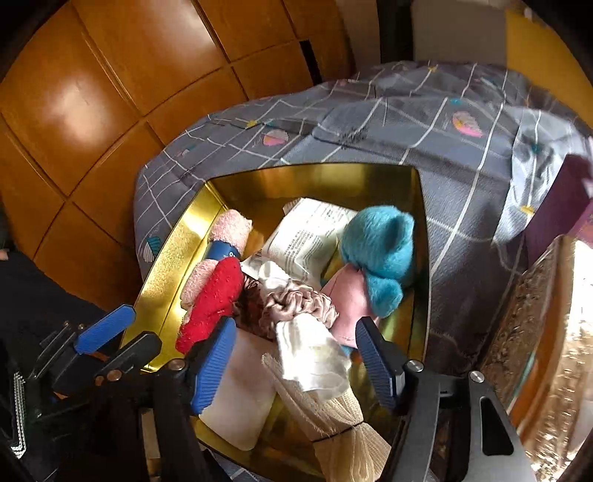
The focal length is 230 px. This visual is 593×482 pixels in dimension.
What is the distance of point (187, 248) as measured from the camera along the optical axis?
28.4 centimetres

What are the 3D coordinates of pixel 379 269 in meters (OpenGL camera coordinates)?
(0.057, -0.007, -0.146)

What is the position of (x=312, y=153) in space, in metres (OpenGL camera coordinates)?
(0.028, 0.170, -0.337)

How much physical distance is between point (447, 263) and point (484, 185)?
0.13 meters

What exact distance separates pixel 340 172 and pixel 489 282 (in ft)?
0.62

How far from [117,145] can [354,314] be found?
33.68 inches

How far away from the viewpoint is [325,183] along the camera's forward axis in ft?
0.82

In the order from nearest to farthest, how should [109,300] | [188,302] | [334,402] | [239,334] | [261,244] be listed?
[334,402]
[239,334]
[188,302]
[261,244]
[109,300]

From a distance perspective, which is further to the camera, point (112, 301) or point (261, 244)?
point (112, 301)

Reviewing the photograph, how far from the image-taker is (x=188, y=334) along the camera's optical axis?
167mm

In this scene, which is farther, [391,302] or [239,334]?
[239,334]

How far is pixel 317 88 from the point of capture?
496mm

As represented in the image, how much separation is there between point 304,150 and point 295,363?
1.096 feet

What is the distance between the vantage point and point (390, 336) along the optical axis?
16.6cm

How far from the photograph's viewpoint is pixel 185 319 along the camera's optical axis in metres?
0.17

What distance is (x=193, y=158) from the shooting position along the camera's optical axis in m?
0.50

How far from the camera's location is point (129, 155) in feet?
1.88

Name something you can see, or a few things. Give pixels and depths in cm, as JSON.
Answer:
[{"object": "blue plush toy", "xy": [381, 248], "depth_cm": 14.2}, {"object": "flat white block", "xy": [241, 400], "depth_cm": 14.9}, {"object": "printed white packet", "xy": [307, 237], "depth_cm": 20.3}, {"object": "gold tin", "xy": [162, 259], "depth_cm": 24.8}, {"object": "grey checked bedspread", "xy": [463, 215], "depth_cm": 19.5}, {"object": "white cloth", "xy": [315, 352], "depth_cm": 11.4}]
